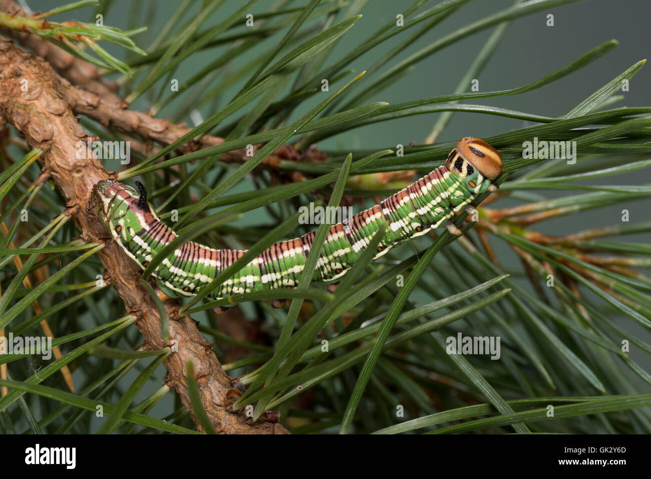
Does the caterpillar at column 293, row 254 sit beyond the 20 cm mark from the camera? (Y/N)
N
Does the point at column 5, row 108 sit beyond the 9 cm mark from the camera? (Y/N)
Y
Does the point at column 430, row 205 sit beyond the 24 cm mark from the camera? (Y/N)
N
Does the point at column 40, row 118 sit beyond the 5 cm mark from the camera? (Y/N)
Y
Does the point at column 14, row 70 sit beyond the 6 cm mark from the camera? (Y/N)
Y
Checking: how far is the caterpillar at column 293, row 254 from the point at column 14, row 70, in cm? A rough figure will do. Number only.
6
